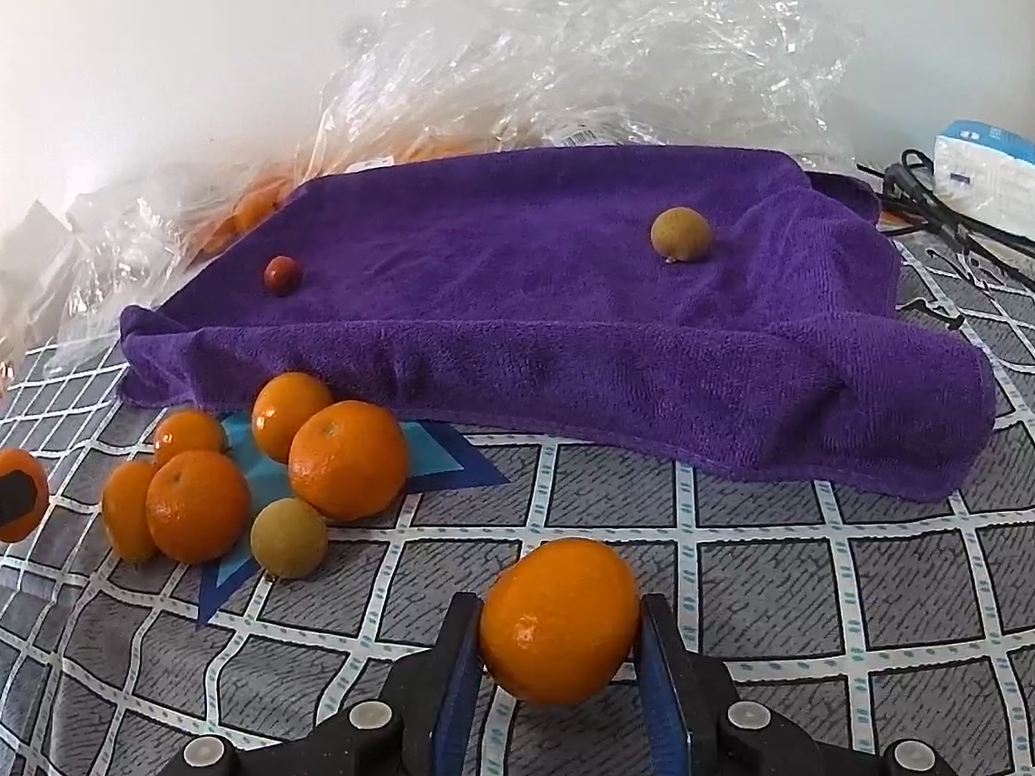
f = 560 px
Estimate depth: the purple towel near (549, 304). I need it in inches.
9.2 inches
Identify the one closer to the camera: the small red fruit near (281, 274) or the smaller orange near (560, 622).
The smaller orange
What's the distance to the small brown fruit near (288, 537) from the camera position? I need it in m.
0.151 meters
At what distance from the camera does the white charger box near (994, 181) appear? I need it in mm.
253 millimeters
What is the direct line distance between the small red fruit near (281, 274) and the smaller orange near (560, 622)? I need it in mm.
279 millimeters
